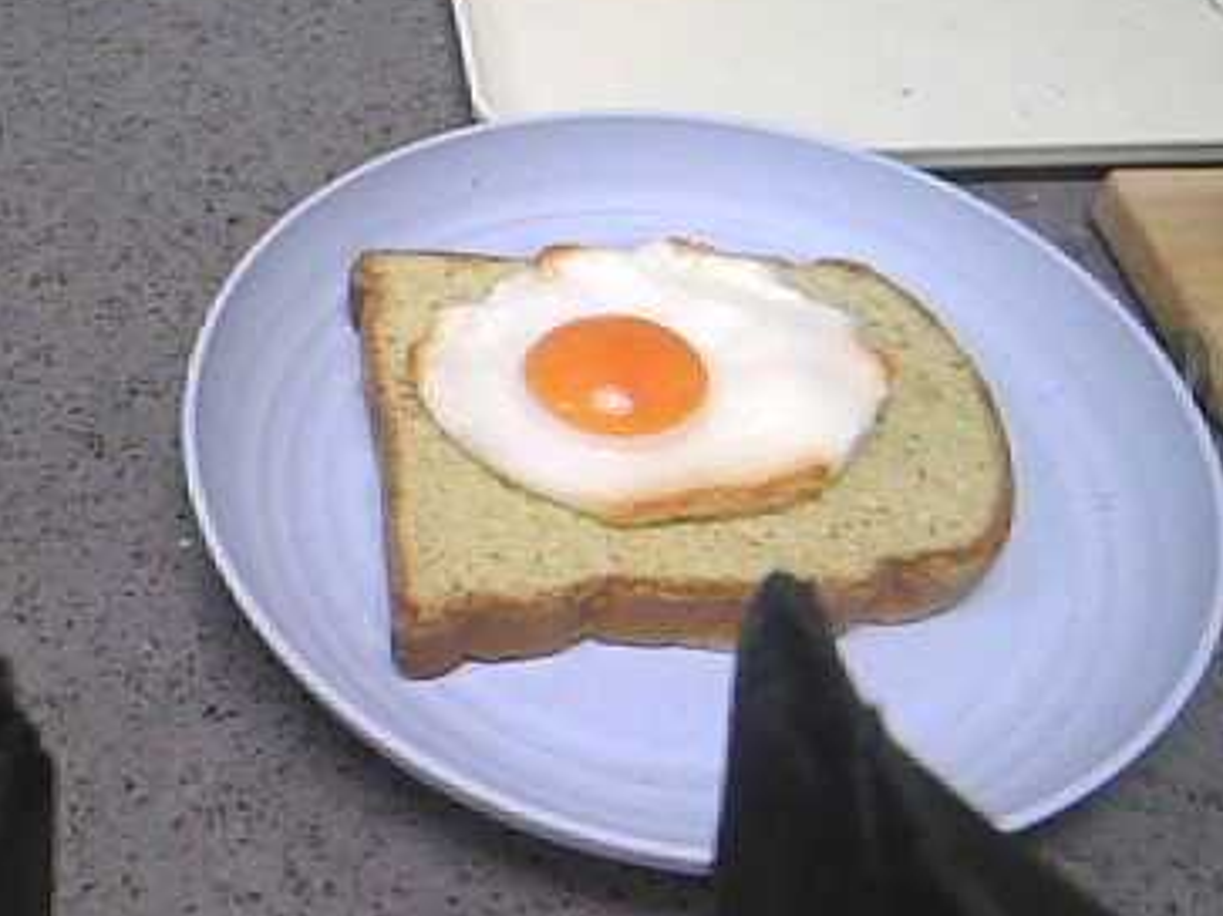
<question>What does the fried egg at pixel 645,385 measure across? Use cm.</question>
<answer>10.5</answer>
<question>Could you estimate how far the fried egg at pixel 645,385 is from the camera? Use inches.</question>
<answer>14.2</answer>
